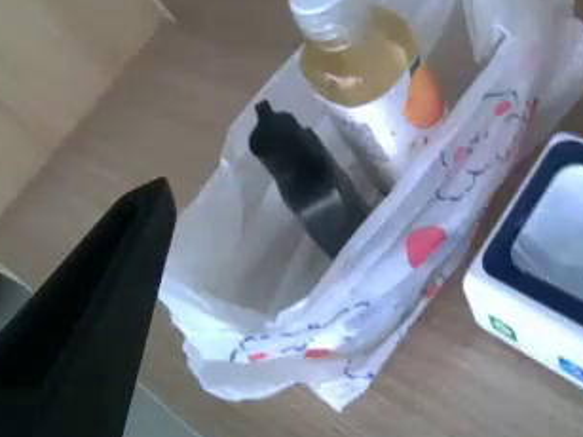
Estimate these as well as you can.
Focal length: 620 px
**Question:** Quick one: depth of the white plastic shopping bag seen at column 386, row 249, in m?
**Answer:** Somewhere near 0.341 metres.

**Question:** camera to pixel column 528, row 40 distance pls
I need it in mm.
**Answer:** Roughly 366 millimetres from the viewpoint.

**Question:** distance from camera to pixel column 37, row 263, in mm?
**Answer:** 618 millimetres from the camera.

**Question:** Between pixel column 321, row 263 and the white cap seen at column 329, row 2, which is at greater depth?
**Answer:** The more distant is pixel column 321, row 263.

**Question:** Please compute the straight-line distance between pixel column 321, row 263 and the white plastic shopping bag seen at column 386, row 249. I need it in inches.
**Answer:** ~4.4 inches

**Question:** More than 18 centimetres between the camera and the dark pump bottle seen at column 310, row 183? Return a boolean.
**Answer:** True

